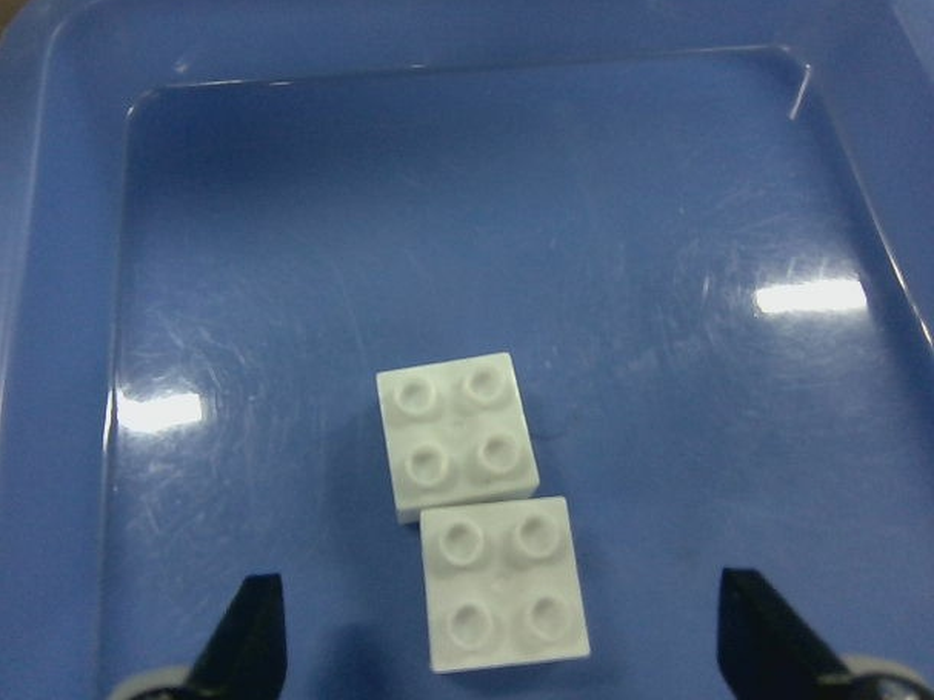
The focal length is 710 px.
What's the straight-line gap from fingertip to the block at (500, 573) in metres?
0.02 meters
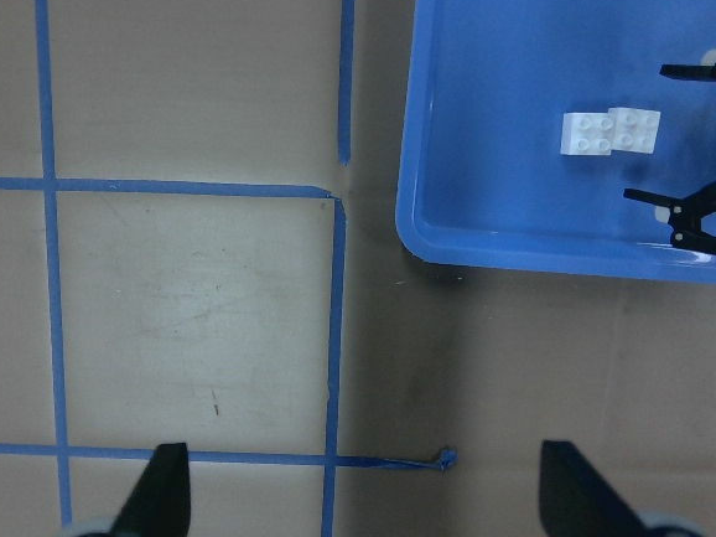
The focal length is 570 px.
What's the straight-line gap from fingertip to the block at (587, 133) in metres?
0.37 meters
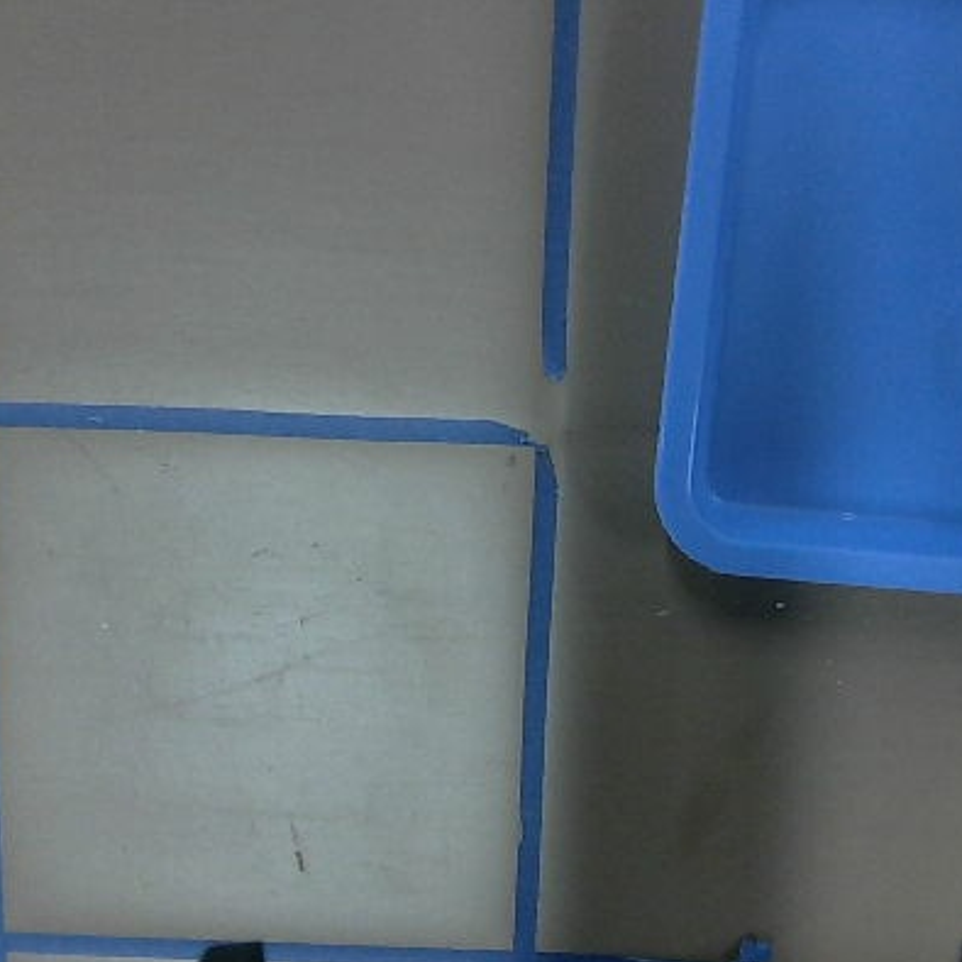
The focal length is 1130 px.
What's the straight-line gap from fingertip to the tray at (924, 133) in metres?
0.39 meters
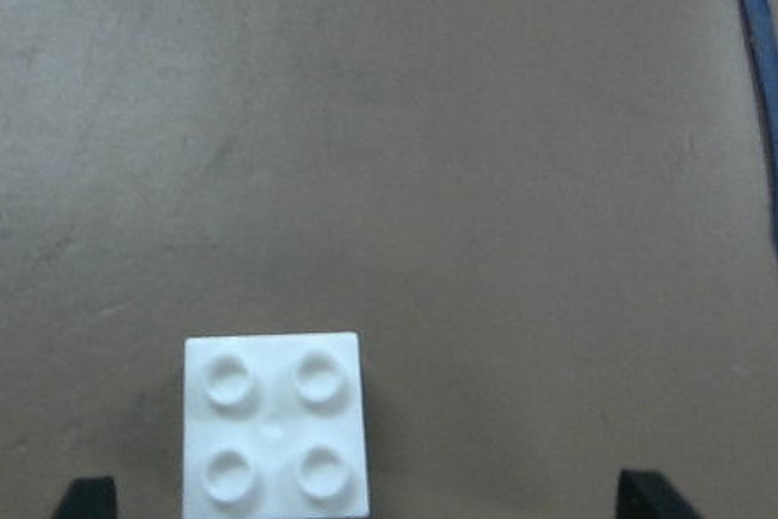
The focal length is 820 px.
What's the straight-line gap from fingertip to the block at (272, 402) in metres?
0.03 meters
